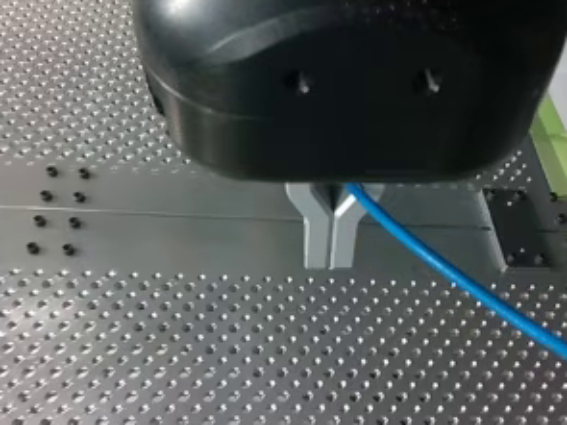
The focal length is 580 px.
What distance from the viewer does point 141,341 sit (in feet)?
1.593

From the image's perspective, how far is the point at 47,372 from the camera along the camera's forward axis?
1.510 ft

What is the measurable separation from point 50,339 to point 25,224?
121 mm

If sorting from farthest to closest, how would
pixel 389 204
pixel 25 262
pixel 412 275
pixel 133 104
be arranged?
1. pixel 133 104
2. pixel 389 204
3. pixel 412 275
4. pixel 25 262

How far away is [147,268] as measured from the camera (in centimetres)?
52.8

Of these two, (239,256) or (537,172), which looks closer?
(239,256)

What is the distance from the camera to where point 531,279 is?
0.575m

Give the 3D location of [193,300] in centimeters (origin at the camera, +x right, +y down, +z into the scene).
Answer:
(-8.0, 7.8, 51.4)

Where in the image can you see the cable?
[487, 300]

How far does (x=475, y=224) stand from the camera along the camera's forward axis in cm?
60.8

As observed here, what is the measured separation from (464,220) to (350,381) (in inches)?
8.84

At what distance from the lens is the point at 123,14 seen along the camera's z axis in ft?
2.424

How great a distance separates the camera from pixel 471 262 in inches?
22.78

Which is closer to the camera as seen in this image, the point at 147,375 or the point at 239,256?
the point at 147,375

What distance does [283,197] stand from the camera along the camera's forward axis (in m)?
0.598

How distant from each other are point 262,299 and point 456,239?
8.40 inches

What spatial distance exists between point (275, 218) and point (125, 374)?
20.5 cm

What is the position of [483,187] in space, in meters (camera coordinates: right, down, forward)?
(0.219, -0.027, 0.640)
